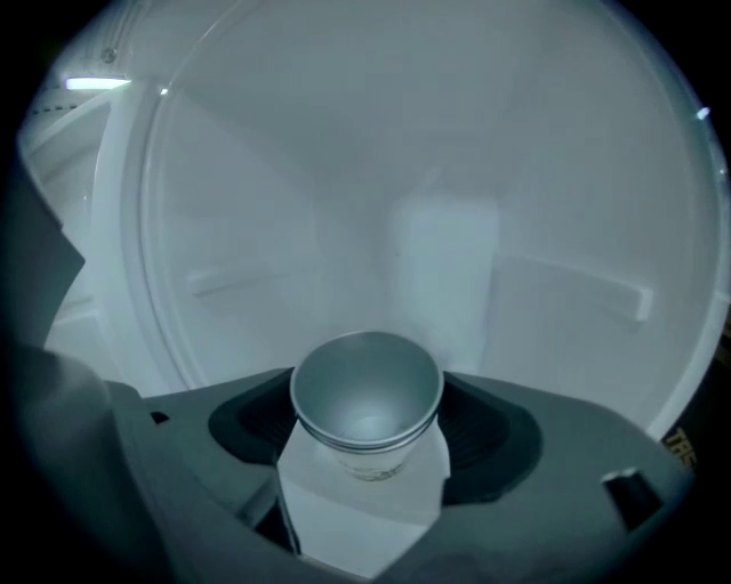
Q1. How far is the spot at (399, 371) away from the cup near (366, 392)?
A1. It's about 2.6 cm.

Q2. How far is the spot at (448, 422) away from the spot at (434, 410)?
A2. It's about 1.4 cm.

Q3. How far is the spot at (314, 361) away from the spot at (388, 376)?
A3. It's about 4.4 cm.

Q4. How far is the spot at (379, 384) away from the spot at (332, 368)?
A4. It's about 3.0 cm.

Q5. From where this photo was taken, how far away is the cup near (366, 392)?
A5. Roughly 9.6 cm.

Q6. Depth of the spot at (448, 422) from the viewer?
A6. It's roughly 6.4 cm from the lens.

